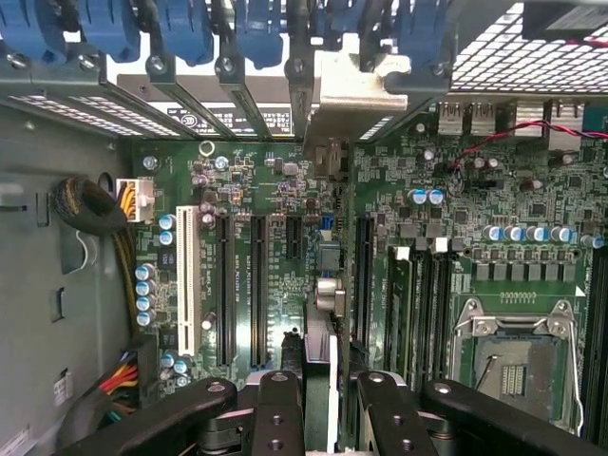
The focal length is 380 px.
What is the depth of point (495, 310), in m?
0.226
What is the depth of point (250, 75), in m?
0.109
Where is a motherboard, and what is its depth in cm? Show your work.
Position in the image: (459, 254)
Endpoints: (140, 272), (589, 285)
Size in pixels = sqrt((589 - 140)^2 + (285 - 272)^2) = 449 px
Actual size: about 26.8 cm
Depth = focal length * actual size / size in pixels = 380 * 26.8 / 449 = 22.7 cm
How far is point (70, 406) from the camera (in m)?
0.174
